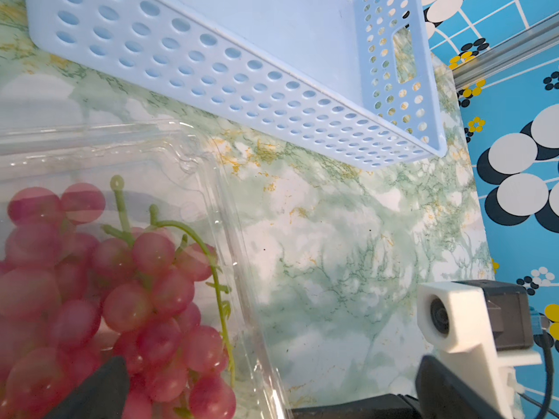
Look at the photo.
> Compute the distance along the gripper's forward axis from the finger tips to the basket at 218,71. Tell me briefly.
Around 12.6 centimeters forward.
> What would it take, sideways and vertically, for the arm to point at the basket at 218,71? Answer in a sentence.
Correction is 2.8 centimeters to the left and 7.5 centimeters up.
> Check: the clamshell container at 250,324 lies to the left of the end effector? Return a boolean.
True
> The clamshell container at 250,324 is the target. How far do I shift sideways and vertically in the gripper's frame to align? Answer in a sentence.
The in-plane displacement from the gripper axis to the clamshell container at 250,324 amounts to 1.1 centimeters to the left and 8.1 centimeters down.
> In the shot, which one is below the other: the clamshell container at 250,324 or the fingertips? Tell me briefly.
In the shot, the fingertips are below the clamshell container at 250,324.
